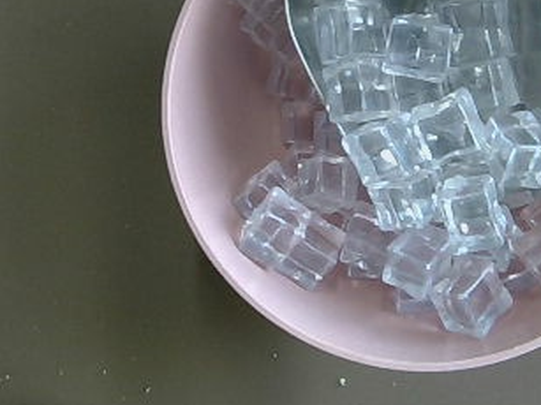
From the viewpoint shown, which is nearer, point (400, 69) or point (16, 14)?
point (400, 69)

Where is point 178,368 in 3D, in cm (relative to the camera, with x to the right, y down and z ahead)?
(-4.6, 8.4, 42.1)

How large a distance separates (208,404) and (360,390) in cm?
7.6

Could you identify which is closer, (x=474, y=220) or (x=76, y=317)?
(x=474, y=220)

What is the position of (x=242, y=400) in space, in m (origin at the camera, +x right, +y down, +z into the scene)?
(-0.014, 0.099, 0.419)

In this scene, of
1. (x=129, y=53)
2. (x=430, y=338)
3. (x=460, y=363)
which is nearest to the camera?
(x=460, y=363)

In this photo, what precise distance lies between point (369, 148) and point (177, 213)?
0.131m

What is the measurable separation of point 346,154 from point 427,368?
94mm

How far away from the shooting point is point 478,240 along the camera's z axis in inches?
12.49

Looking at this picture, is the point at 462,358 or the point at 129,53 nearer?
the point at 462,358

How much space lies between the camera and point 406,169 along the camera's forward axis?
31.9 cm

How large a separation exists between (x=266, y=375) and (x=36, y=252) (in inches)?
5.26

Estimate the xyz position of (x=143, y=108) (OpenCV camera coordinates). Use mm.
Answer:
(-65, -48, 415)

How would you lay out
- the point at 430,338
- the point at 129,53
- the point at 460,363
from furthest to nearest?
1. the point at 129,53
2. the point at 430,338
3. the point at 460,363

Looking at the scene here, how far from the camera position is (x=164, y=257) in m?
0.418

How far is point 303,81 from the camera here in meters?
0.379

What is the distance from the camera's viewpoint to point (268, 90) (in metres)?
0.386

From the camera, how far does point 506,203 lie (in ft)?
1.057

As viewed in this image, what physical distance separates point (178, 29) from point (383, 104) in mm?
85

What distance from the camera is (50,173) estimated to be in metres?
0.422

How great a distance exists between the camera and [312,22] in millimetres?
315

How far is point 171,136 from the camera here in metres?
0.316
